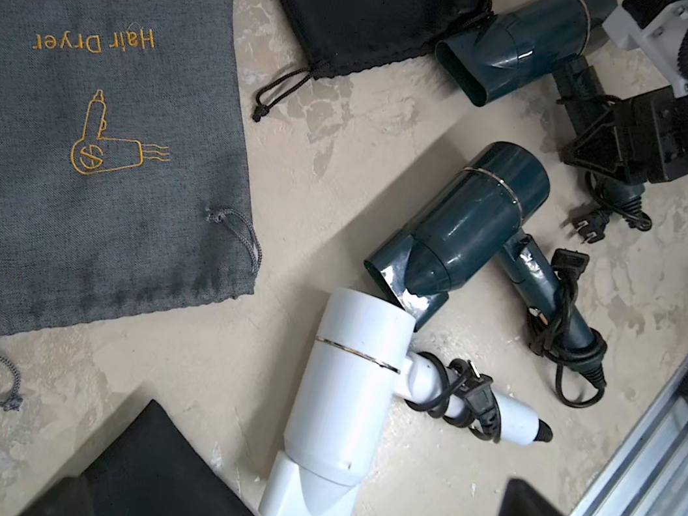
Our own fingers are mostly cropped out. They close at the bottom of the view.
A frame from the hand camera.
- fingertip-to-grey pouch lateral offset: left 14 cm
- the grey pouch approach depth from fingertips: 24 cm
